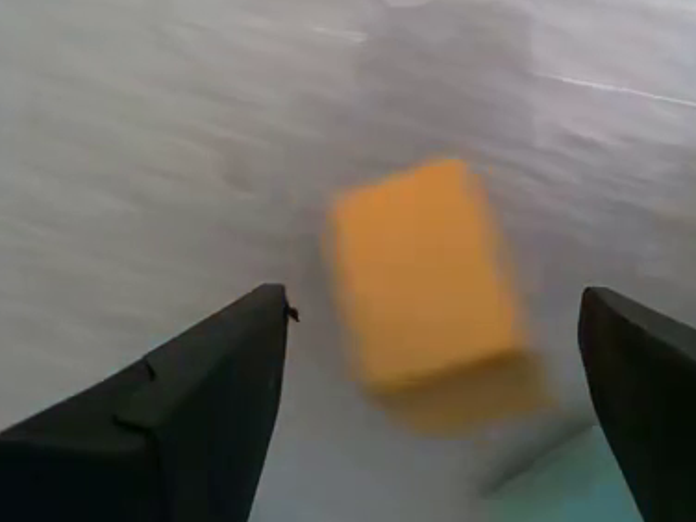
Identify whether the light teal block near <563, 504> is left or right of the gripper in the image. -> My answer: right.
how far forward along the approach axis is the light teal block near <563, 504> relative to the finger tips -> 0.006 meters along the approach axis.
